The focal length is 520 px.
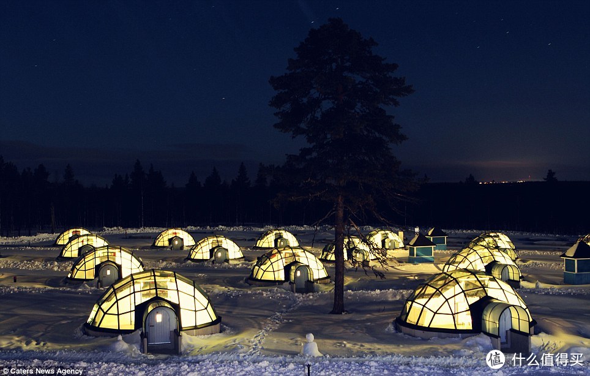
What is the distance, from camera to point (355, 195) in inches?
875

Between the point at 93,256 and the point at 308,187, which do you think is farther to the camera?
the point at 93,256

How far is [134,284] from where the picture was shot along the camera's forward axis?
2005 centimetres

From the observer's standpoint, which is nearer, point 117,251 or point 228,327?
point 228,327

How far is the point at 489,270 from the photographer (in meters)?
33.1

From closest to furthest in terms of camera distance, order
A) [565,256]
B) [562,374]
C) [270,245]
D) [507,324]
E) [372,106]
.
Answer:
[562,374], [507,324], [372,106], [565,256], [270,245]

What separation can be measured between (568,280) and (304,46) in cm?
2389

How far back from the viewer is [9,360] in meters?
15.9

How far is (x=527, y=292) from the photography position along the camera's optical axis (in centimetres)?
2905

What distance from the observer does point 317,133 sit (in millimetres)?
22828

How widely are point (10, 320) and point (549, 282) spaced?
31313 mm

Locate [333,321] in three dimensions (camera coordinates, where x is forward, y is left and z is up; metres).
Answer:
(22.05, -1.63, -5.70)

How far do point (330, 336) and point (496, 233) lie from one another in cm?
3680

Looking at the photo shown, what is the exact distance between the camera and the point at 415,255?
146 ft

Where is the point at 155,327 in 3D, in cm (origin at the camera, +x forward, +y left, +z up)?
(1819, 492, -492)

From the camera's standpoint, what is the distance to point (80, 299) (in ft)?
88.7

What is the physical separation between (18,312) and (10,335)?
15.0 feet

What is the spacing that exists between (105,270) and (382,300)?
17.3 meters

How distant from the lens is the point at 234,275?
37.2 meters

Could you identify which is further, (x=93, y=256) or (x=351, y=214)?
(x=93, y=256)

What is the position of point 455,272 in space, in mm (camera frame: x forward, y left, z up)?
(20781, -6452, -3380)

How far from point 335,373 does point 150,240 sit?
54961 mm

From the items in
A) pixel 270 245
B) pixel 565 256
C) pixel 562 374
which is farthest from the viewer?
pixel 270 245
